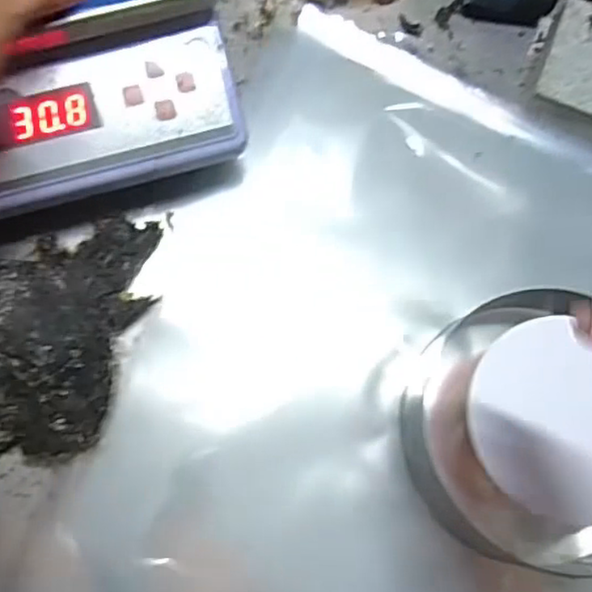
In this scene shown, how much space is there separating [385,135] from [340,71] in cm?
6.6

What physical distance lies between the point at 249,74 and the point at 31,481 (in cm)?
37.8

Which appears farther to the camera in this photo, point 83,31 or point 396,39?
point 396,39

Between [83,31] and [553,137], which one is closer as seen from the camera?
[83,31]

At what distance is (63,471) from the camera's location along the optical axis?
460 mm

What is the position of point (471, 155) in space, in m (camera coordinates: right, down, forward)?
(0.139, -0.115, 0.573)

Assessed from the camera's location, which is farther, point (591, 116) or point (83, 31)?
point (591, 116)

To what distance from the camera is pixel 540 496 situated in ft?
1.473

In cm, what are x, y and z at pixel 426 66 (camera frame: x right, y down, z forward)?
(10.3, -19.1, 57.7)

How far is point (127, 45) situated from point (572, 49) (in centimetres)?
37.0

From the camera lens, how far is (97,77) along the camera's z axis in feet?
1.511

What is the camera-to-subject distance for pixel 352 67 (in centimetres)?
56.6

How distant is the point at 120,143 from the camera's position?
465 mm

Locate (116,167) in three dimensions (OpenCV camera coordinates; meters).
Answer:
(-0.135, -0.095, 0.466)

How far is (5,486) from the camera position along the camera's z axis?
17.20 inches

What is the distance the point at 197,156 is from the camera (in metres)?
0.487

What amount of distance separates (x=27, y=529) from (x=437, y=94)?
0.476m

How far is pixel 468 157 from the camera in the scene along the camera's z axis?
1.881 ft

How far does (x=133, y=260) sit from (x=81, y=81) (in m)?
0.136

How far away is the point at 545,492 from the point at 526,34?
41.0 cm

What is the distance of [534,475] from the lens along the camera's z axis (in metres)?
0.452
